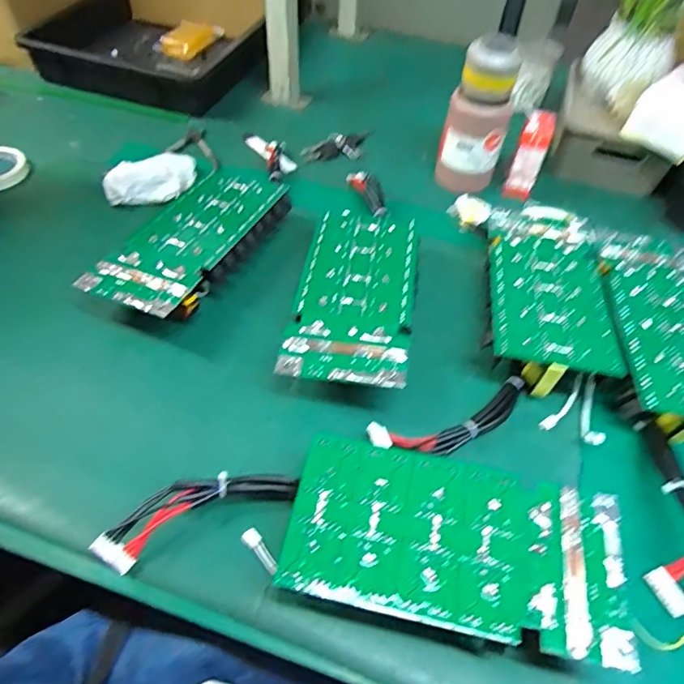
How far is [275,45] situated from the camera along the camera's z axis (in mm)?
853

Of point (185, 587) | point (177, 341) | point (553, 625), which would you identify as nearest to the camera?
point (553, 625)

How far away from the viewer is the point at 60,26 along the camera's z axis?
0.95 m

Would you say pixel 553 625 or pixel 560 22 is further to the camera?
pixel 560 22

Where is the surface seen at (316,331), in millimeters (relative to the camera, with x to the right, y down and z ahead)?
(-27, -11, 525)

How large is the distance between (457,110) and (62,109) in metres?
0.66

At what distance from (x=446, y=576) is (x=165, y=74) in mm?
873

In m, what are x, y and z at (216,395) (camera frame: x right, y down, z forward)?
(-0.133, 0.056, 0.531)

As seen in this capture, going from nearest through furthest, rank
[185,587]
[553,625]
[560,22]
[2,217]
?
[553,625] < [185,587] < [2,217] < [560,22]

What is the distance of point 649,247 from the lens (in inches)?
24.67

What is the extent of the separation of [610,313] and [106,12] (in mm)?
1120

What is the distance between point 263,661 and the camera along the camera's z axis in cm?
44.1

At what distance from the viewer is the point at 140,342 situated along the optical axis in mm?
554

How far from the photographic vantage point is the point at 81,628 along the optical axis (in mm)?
473

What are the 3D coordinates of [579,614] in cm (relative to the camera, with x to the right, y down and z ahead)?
(17.5, 20.2, 37.0)

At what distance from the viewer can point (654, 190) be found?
777 mm

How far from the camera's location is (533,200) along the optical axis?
77.3 centimetres

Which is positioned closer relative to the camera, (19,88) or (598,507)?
(598,507)

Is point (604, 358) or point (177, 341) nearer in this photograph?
point (604, 358)

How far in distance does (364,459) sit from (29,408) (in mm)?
352

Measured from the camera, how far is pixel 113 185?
0.70 metres

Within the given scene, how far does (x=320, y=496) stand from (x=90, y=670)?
0.27 meters

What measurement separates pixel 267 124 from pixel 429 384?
1.911 ft
